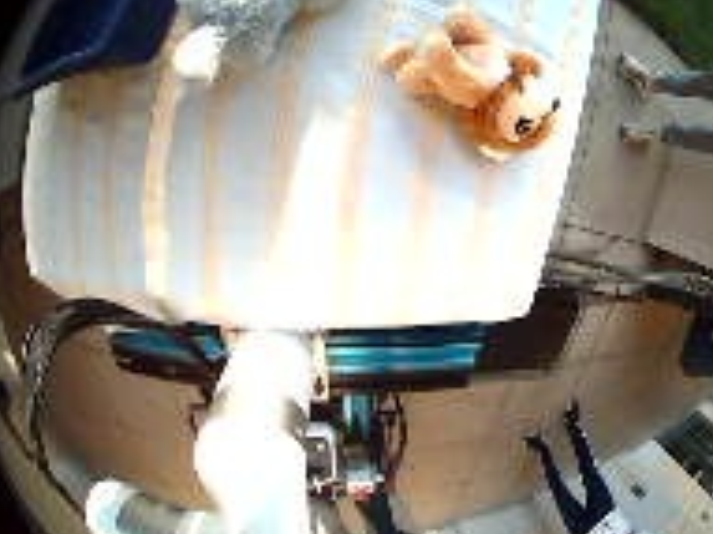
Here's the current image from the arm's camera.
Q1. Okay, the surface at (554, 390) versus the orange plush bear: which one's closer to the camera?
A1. the orange plush bear

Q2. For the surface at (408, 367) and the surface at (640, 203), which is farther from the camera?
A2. the surface at (640, 203)

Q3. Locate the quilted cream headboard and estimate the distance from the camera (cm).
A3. This photo doesn't show any quilted cream headboard.

